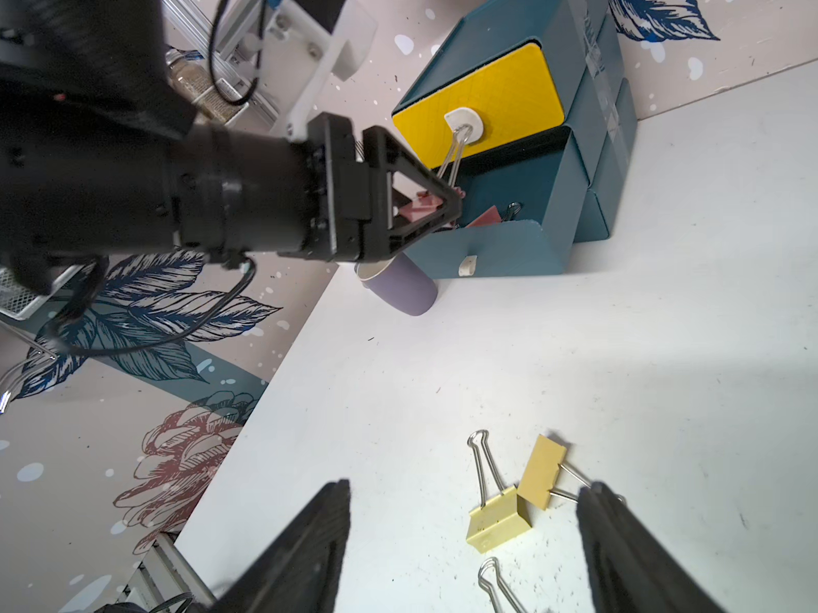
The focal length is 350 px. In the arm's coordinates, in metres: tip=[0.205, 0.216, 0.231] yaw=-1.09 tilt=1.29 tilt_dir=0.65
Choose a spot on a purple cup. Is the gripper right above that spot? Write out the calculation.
Purple cup: at (395, 279)
Spot straight below the gripper: (634, 600)
Error right in the picture ≈ -0.189 m
Error up in the picture ≈ 0.322 m
Picture right, in the arm's axes = (cos(yaw), sin(yaw)) = (cos(-1.09), sin(-1.09)) = (0.462, -0.887)
Picture up, in the arm's axes = (-sin(yaw), cos(yaw)) = (0.887, 0.462)
Move = error right · picture right + error up · picture up = -0.189 · (0.462, -0.887) + 0.322 · (0.887, 0.462) = (0.198, 0.316) m
Target = tip + move = (0.205, 0.216) + (0.198, 0.316) = (0.403, 0.532) m
Distance to move = √(0.198² + 0.316²) = 0.373 m
Lined up (within 0.02 m)? 0.373 ≥ 0.02, so no
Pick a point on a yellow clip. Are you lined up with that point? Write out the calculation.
Yellow clip: at (498, 521)
Spot straight below the gripper: (634, 600)
Error right in the picture ≈ -0.085 m
Error up in the picture ≈ 0.050 m
Picture right, in the arm's axes = (cos(yaw), sin(yaw)) = (cos(-1.09), sin(-1.09)) = (0.462, -0.887)
Picture up, in the arm's axes = (-sin(yaw), cos(yaw)) = (0.887, 0.462)
Move = error right · picture right + error up · picture up = -0.085 · (0.462, -0.887) + 0.050 · (0.887, 0.462) = (0.005, 0.098) m
Target = tip + move = (0.205, 0.216) + (0.005, 0.098) = (0.210, 0.314) m
Distance to move = √(0.005² + 0.098²) = 0.098 m
Lined up (within 0.02 m)? 0.098 ≥ 0.02, so no
